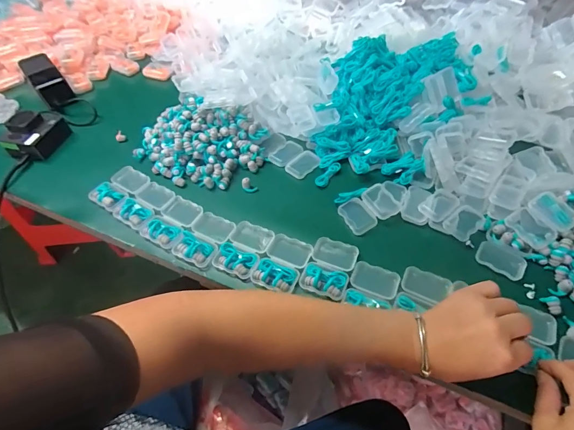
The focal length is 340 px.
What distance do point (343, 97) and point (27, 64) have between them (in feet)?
2.12

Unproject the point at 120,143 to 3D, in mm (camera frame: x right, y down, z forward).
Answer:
(-289, -126, 620)

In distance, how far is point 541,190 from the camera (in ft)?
1.46

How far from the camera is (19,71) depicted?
2.511ft

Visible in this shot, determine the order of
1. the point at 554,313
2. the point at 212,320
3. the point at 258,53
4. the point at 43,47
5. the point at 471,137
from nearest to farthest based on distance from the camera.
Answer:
the point at 212,320 < the point at 554,313 < the point at 471,137 < the point at 258,53 < the point at 43,47

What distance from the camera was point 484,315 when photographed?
0.961 feet

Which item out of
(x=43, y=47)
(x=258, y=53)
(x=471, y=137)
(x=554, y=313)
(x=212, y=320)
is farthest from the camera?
(x=43, y=47)

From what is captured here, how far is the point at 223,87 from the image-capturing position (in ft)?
2.01

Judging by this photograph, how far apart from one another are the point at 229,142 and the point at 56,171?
0.972ft

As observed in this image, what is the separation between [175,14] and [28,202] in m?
0.54

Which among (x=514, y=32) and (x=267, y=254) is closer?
(x=267, y=254)

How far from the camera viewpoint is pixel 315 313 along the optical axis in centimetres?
30.7

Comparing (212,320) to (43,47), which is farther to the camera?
(43,47)

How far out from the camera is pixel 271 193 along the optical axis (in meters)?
0.56

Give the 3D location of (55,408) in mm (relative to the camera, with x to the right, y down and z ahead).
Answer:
(-138, 116, 216)

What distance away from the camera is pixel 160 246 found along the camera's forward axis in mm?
470

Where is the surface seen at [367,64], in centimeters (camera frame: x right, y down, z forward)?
(13.5, -25.0, 56.3)

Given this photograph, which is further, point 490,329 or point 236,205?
point 236,205

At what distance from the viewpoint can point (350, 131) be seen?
0.56m

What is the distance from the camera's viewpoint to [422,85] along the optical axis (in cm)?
51.8

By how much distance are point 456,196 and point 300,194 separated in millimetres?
231

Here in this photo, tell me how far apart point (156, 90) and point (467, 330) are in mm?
709

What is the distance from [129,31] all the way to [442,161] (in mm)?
772
